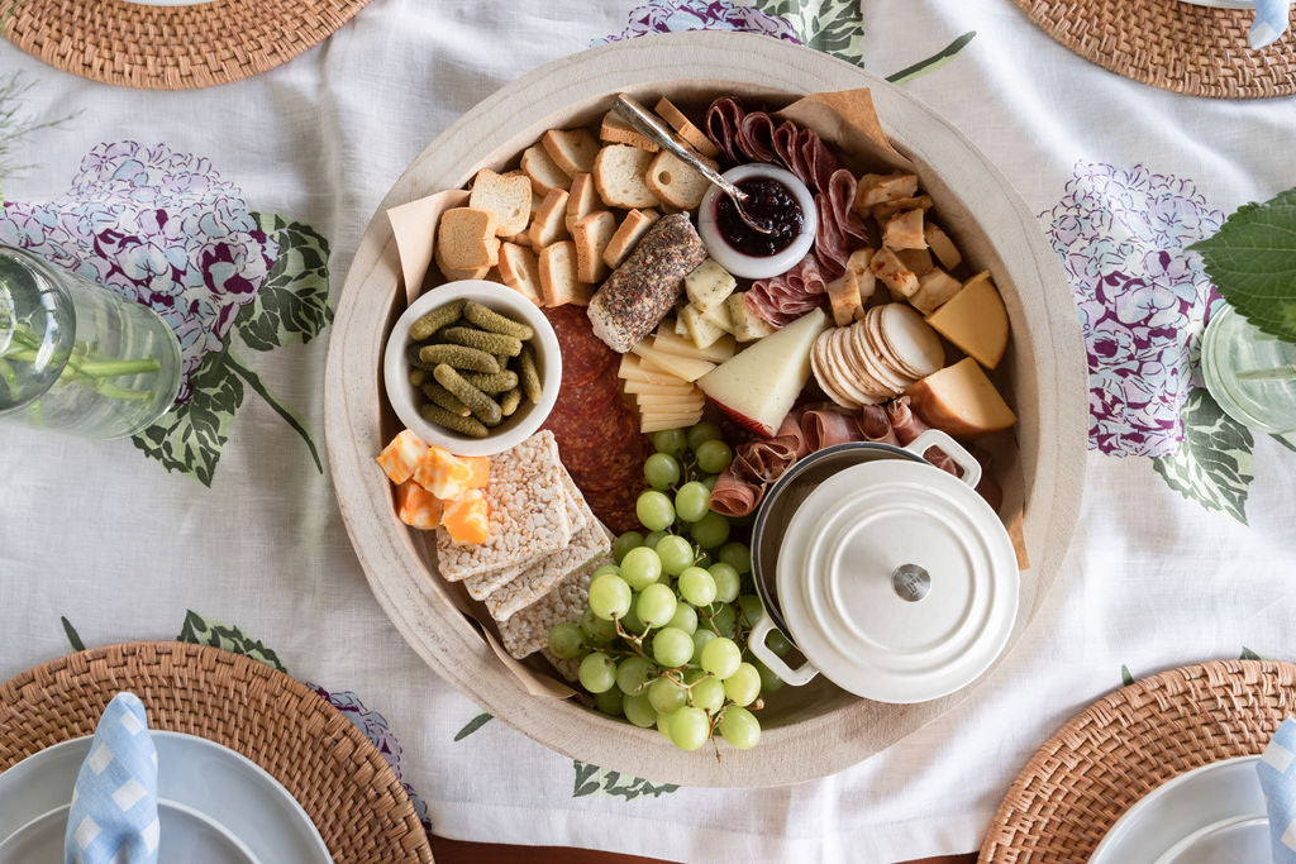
The round wooden tray at (694,79) less wide than 1000 millimetres? Return a boolean.
true
The green grape bunch — real length? Tell me briefly.
Maybe 186 millimetres.
the green grape bunch, width
Tell me briefly.
I'd estimate 123 millimetres.
